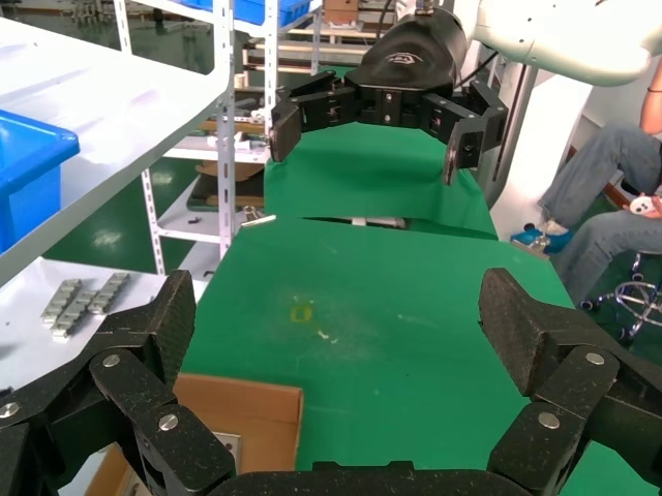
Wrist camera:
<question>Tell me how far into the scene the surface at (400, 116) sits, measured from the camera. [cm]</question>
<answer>Estimated at 32.6 cm.</answer>
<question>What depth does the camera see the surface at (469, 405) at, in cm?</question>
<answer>About 58.2 cm.</answer>
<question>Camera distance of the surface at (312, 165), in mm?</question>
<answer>Looks like 1473 mm.</answer>
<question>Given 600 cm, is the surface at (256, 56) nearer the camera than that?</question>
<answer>Yes</answer>
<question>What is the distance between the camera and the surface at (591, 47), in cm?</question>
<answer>That's 55.1 cm.</answer>
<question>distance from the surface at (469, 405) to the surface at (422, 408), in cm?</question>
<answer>Best guess: 6.2 cm.</answer>
